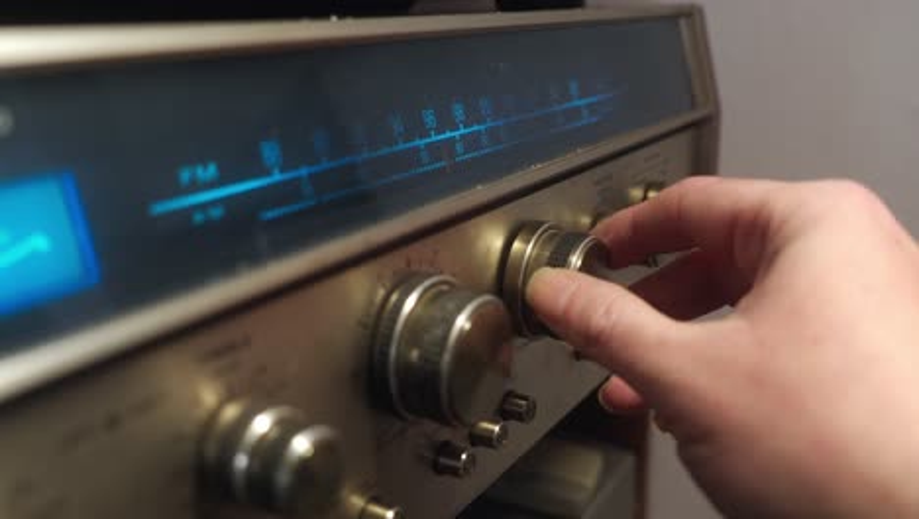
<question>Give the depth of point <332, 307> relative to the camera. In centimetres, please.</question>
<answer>33.9</answer>
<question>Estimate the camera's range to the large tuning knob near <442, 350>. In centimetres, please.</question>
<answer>34.4</answer>
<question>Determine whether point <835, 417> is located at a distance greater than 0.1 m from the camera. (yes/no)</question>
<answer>Yes</answer>
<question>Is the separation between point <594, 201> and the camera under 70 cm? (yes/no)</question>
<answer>Yes</answer>
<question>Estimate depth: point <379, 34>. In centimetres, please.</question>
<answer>36.1</answer>
